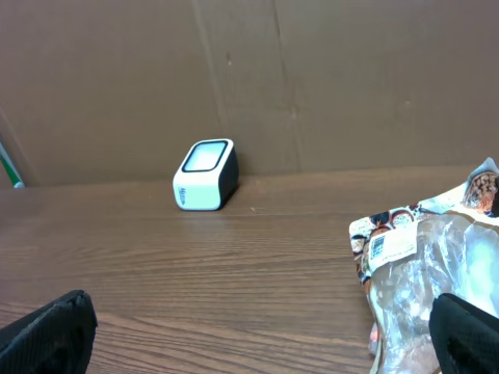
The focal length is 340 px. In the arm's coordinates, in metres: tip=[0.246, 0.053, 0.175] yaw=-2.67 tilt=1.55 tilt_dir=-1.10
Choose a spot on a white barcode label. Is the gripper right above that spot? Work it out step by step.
White barcode label: at (394, 243)
Spot straight below the gripper: below the image
Offset right in the image ≈ 0.081 m
Offset up in the image ≈ 0.151 m
Image right, in the arm's axes = (cos(yaw), sin(yaw)) = (cos(-2.67), sin(-2.67)) = (-0.891, -0.454)
Image up, in the arm's axes = (-sin(yaw), cos(yaw)) = (0.454, -0.891)
Move = offset right * image right + offset up * image up = 0.081 * (-0.891, -0.454) + 0.151 * (0.454, -0.891) = (-0.004, -0.171) m
Goal = tip + move = (0.246, 0.053) + (-0.004, -0.171) = (0.242, -0.118) m
Length of the move = sqrt((-0.004)^2 + (-0.171)^2) = 0.171 m
Lined up (within 0.02 m)? 0.171 >= 0.02, so no
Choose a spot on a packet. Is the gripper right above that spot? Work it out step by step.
Packet: at (441, 245)
Spot straight below the gripper: below the image
Offset right in the image ≈ 0.106 m
Offset up in the image ≈ 0.126 m
Image right, in the arm's axes = (cos(yaw), sin(yaw)) = (cos(-2.67), sin(-2.67)) = (-0.891, -0.454)
Image up, in the arm's axes = (-sin(yaw), cos(yaw)) = (0.454, -0.891)
Move = offset right * image right + offset up * image up = 0.106 * (-0.891, -0.454) + 0.126 * (0.454, -0.891) = (-0.037, -0.160) m
Goal = tip + move = (0.246, 0.053) + (-0.037, -0.160) = (0.209, -0.107) m
Length of the move = sqrt((-0.037)^2 + (-0.160)^2) = 0.164 m
Lined up (within 0.02 m)? 0.164 >= 0.02, so no
